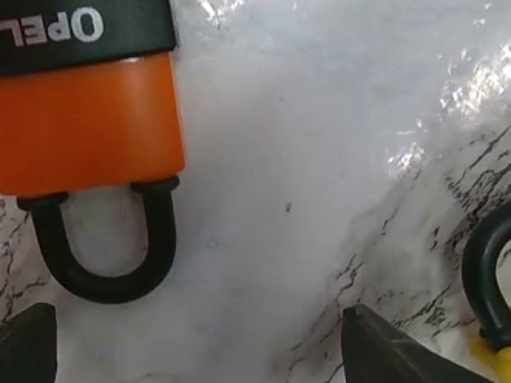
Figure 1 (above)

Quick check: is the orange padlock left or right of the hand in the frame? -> left
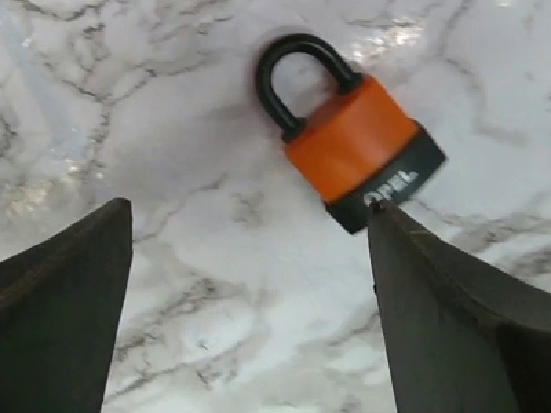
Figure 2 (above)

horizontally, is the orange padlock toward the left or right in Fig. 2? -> right
